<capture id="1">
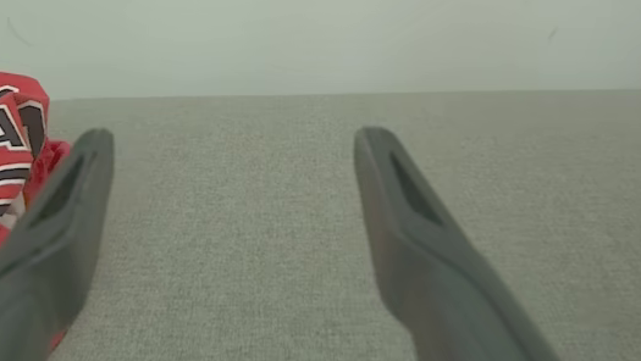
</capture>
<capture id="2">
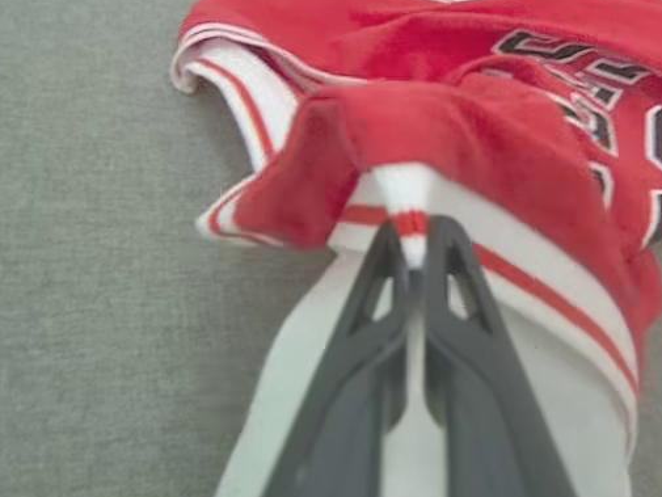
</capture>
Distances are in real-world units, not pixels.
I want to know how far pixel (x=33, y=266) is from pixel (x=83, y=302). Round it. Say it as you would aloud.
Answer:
Two centimetres
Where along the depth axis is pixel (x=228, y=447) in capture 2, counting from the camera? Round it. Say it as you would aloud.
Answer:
Eighteen centimetres
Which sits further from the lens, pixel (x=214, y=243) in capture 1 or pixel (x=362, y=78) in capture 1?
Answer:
Pixel (x=362, y=78) in capture 1
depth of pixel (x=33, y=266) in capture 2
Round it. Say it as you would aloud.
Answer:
Twenty centimetres
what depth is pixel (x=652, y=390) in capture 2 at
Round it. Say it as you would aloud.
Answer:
Twenty-two centimetres
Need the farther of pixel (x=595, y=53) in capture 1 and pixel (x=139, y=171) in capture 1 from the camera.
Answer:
Pixel (x=595, y=53) in capture 1
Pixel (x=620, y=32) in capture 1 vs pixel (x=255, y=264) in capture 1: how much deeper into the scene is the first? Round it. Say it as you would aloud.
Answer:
Thirty-six centimetres
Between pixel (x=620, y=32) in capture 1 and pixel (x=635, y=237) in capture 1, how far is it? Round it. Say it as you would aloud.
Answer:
Forty-one centimetres
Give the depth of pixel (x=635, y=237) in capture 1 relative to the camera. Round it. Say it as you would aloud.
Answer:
Thirty-three centimetres
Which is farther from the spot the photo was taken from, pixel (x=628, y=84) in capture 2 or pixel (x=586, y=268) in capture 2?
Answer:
Pixel (x=628, y=84) in capture 2
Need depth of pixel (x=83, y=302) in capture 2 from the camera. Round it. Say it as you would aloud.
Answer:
Twenty centimetres
